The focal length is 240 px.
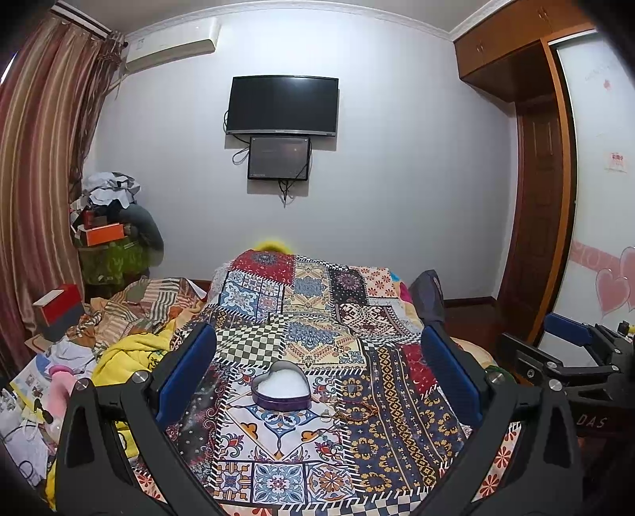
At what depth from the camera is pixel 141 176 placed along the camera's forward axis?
4.754ft

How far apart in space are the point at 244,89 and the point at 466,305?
2568 mm

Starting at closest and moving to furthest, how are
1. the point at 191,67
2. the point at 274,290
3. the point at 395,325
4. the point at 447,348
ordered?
the point at 447,348, the point at 395,325, the point at 274,290, the point at 191,67

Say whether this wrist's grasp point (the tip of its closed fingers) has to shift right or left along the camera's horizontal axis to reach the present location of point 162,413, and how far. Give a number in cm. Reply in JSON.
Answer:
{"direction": "left", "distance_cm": 5.2}

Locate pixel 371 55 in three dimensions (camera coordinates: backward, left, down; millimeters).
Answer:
(-1357, -400, -1516)

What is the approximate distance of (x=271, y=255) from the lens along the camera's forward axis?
39.59 inches

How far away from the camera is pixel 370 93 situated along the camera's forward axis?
1447 millimetres

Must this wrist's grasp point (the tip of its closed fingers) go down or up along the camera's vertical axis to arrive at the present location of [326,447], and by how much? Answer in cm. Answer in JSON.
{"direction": "down", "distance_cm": 24.7}

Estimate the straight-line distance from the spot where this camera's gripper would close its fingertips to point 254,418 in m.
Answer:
0.299

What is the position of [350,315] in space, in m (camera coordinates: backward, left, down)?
(-0.812, -0.108, 0.204)

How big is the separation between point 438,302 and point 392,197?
84.2 centimetres

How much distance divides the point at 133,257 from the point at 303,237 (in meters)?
1.257

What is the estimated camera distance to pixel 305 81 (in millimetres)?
1341

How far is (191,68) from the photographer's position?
1.268 meters

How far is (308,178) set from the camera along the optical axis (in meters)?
1.547

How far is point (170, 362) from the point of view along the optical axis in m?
0.075

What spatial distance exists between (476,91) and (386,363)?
2.339 meters

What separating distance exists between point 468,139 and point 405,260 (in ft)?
3.856

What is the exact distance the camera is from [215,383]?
0.381 m

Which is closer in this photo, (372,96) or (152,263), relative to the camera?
(372,96)

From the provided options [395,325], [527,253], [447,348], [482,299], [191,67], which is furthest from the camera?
[482,299]

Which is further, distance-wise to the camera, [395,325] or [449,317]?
[449,317]

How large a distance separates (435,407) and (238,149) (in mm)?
1705

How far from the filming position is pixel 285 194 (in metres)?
1.612

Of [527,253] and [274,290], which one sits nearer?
[274,290]

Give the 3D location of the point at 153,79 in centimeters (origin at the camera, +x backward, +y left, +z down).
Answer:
(-124.2, 134.6, -143.2)

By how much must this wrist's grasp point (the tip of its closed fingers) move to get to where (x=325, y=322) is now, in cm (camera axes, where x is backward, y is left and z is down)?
(-52.7, -1.9, 15.0)
